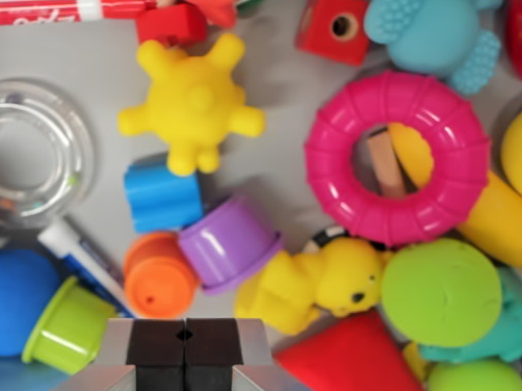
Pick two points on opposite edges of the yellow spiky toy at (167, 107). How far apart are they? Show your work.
Real size: about 6.4 cm
Endpoints: (120, 112), (245, 100)
Size in the image = sqrt((245 - 120)^2 + (112 - 100)^2) = 126 px
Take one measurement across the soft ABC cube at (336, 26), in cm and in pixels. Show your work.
Real size: about 3.5 cm
Endpoints: (302, 16), (365, 35)
Size in the image = sqrt((365 - 302)^2 + (35 - 16)^2) = 66 px
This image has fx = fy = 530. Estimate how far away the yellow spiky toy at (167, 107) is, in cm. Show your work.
Distance = focal length * real size / size in the image = 530 * 6.4 / 126 = 26.9 cm
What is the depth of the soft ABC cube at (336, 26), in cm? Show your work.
Distance = focal length * real size / size in the image = 530 * 3.5 / 66 = 28.1 cm
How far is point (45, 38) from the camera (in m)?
0.298
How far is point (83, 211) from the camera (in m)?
0.327
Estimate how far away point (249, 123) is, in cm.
25.8
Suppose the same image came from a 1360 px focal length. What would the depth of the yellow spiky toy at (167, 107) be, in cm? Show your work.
Distance = focal length * real size / size in the image = 1360 * 6.4 / 126 = 69.1 cm
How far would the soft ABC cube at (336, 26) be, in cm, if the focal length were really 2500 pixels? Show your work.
Distance = focal length * real size / size in the image = 2500 * 3.5 / 66 = 132.6 cm
